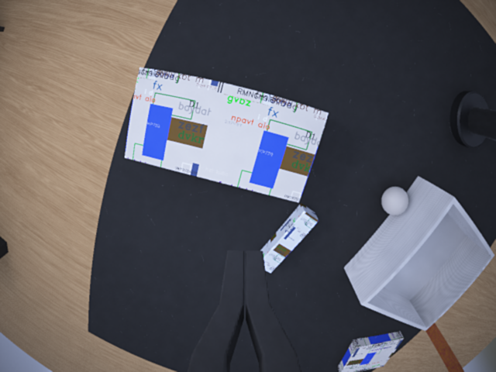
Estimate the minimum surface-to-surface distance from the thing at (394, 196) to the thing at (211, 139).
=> 12.8cm
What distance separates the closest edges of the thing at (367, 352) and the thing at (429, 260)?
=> 10.5cm
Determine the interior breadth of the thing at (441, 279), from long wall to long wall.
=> 17.2cm
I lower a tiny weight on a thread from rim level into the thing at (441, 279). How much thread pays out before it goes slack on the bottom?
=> 7.9cm
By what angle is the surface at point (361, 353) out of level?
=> 0 degrees
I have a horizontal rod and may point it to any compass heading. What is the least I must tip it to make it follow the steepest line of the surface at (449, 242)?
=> 0 degrees
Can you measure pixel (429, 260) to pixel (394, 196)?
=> 19.9cm
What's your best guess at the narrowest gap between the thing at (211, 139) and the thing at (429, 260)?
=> 15.9cm
